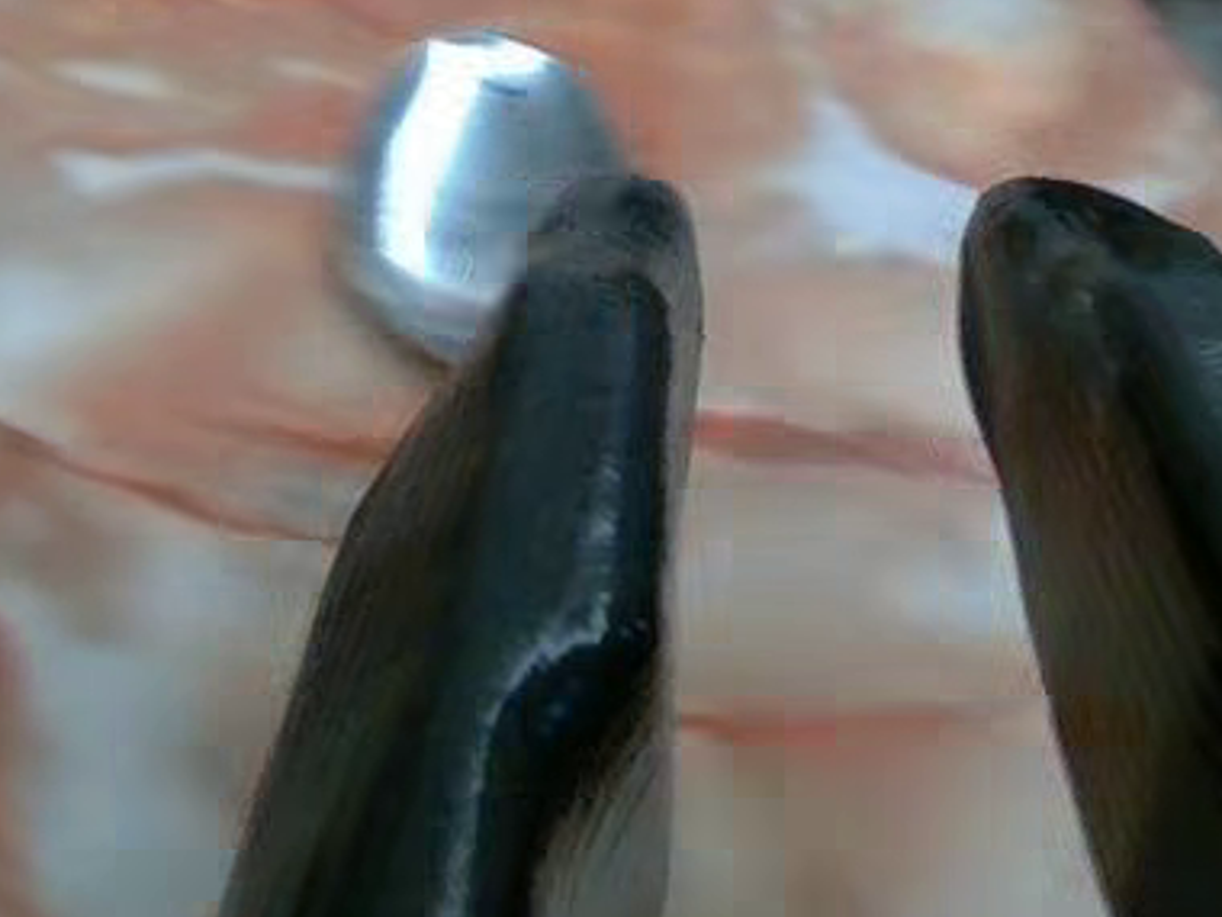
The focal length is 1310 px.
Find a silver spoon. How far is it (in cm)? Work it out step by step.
Location: (483, 123)
Opposite edges: (359, 294), (557, 62)
Size in the image = √((557 - 359)² + (294 - 62)²) = 305 px
Physical size ≈ 4.5 cm
Distance = focal length × physical size / size in the image = 1310 × 4.5 / 305 = 19.3 cm
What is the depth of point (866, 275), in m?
0.188
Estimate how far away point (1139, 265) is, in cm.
7.7
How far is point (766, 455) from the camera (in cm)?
16.3
